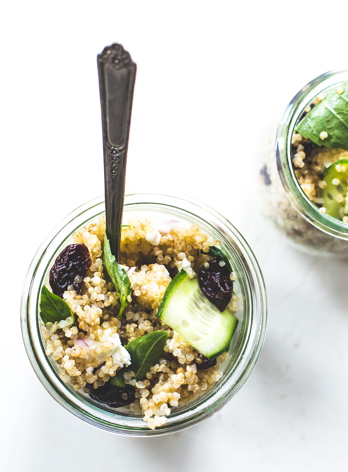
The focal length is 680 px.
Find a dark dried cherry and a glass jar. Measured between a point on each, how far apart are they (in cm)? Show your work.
Dark dried cherry: at (216, 283), depth ≈ 25.8 cm
Glass jar: at (238, 344), depth ≈ 27.2 cm
Gap in the image plane ≈ 2.7 cm
Depth gap = 27.2 − 25.8 = 1.4 cm
Straight-line distance = √(gap in the image plane² + depth gap²) = √(2.7² + 1.4²) = 3.0 cm
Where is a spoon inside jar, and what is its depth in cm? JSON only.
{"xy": [115, 133], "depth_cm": 21.5}
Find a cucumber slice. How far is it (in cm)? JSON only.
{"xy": [196, 317], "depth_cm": 25.0}
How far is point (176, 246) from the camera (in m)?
0.260
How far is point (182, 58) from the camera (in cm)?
32.2
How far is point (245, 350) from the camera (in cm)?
26.7
